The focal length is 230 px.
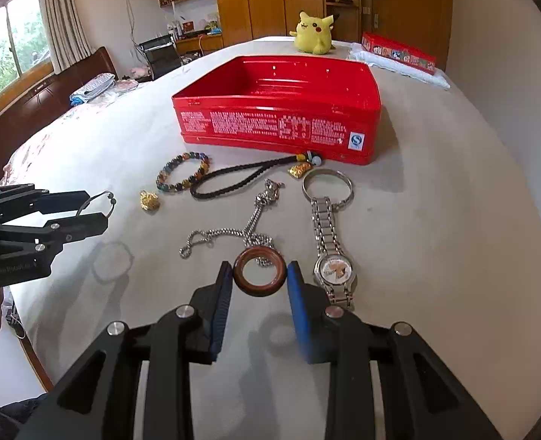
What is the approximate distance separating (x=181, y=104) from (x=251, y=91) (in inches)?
7.81

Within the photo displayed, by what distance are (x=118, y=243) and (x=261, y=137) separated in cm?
18.9

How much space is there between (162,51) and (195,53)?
41.2 cm

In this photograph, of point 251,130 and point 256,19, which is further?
point 256,19

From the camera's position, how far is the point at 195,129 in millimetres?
266

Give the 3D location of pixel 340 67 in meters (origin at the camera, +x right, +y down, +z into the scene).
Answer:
(0.129, -0.271, 0.336)

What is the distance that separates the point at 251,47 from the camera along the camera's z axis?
75.1 centimetres

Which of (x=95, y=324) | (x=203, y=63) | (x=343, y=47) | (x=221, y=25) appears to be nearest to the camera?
(x=95, y=324)

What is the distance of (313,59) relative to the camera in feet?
1.119

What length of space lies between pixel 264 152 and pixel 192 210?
0.359 ft

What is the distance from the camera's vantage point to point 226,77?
1.131 feet

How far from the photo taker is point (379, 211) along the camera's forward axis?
7.72 inches

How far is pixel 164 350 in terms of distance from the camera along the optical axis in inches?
2.20

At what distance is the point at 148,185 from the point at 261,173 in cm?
12.9

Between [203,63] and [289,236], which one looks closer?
[289,236]

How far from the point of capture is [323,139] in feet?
0.750

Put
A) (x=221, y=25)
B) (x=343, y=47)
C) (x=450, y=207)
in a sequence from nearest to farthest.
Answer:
(x=450, y=207), (x=343, y=47), (x=221, y=25)

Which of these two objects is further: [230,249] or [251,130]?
[251,130]

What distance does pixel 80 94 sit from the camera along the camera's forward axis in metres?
1.355

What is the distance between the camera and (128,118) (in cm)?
37.8

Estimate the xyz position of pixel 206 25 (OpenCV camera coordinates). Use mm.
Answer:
(-840, -2657, 2240)

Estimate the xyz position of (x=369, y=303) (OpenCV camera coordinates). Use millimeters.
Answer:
(70, 59, 146)

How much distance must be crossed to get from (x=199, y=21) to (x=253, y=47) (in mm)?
2687
